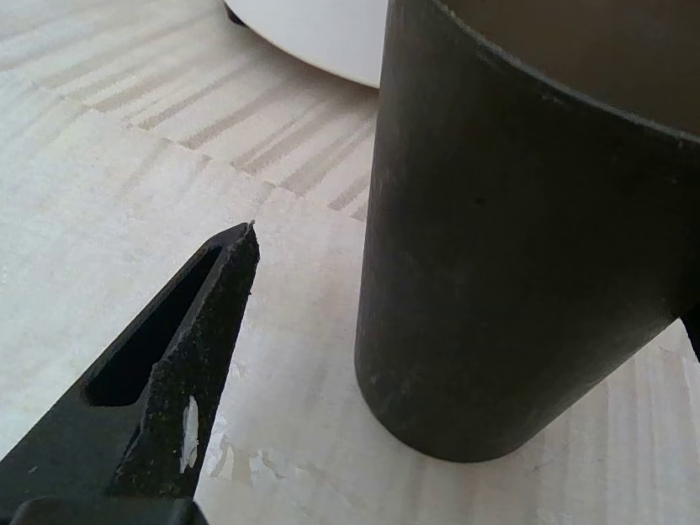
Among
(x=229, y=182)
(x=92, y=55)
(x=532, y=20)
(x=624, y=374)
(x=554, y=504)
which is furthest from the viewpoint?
(x=92, y=55)

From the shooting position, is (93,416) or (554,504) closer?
(93,416)

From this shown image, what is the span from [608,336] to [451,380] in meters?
0.041

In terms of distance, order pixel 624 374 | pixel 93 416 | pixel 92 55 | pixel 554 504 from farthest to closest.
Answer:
pixel 92 55 > pixel 624 374 > pixel 554 504 > pixel 93 416

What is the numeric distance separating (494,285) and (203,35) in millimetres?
253

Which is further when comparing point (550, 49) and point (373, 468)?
point (373, 468)

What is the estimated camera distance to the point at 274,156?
236 millimetres

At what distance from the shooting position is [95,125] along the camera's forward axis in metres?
0.237

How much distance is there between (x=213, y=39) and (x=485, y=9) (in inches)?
9.12

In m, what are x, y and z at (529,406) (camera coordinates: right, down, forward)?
(0.042, 0.034, 0.123)

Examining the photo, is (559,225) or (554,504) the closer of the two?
(559,225)

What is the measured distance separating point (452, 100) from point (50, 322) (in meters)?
0.158

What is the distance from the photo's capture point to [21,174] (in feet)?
0.704

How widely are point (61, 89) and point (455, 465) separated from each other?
0.735 ft

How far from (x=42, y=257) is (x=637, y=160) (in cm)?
19.0

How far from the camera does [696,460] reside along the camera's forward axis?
0.532 ft

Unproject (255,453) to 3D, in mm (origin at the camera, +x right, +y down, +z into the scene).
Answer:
(-25, 52, 154)

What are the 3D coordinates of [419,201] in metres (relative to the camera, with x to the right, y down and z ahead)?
(0.010, -0.009, 0.080)

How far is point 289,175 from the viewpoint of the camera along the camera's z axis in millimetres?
229

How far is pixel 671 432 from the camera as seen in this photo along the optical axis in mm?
168

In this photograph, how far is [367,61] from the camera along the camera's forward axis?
0.241 m

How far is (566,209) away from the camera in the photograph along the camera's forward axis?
0.233ft

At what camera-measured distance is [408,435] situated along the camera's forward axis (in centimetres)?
15.2
